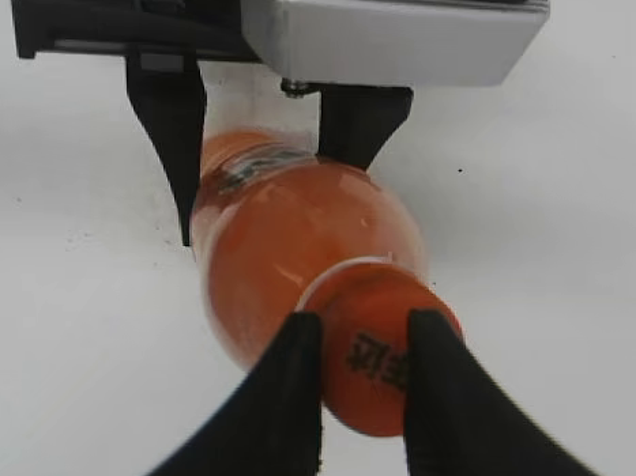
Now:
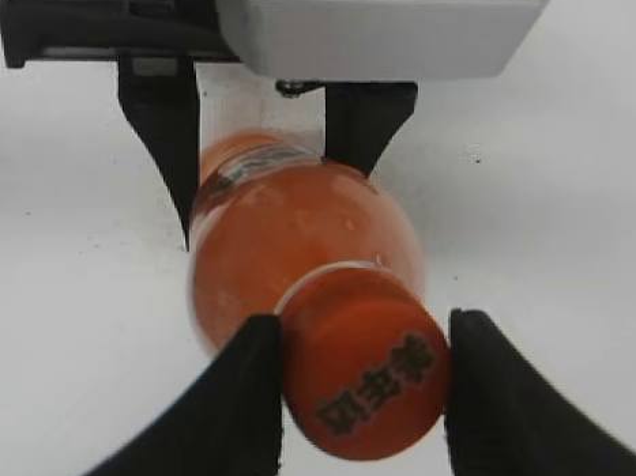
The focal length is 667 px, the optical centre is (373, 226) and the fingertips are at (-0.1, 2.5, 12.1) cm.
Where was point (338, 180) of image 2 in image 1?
[345, 179]
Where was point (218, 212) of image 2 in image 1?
[233, 209]
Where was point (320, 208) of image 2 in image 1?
[333, 207]
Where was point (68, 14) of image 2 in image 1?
[80, 7]
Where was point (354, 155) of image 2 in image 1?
[351, 156]
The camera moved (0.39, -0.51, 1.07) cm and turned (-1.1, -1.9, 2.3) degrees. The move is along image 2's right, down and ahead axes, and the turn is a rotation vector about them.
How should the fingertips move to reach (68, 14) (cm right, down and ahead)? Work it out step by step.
In image 1: (80, 7)
Lens distortion: small
With the camera's turn undone = (80, 7) rotated by (1.1, 1.9, -2.3) degrees = (96, 7)
Disparity in x = 96 − 68 = 28 px
Pixels from centre = 96 − 373 = -277 px
Depth = (focal length × move right − pixels from centre × move ahead) / disparity = (667 × 0.39 − (-277) × 1.07) / 28 = (260.13 − (-296.39)) / 28 = 556.52 / 28 = 19.9 cm
Right of the camera = (x − centre x) × depth / focal length = (68 − 373) × 19.9 / 667 = -9.1 cm
Down from the camera = (y − centre y) × depth / focal length = (14 − 226) × 19.9 / 667 = -6.3 cm
From the fingertips = (right, down, depth) − fingertips = (-9.1, -6.3, 19.9) − (-0.1, 2.5, 12.1) = (-9.0, -8.8, 7.8) cm
Between the fingers? no
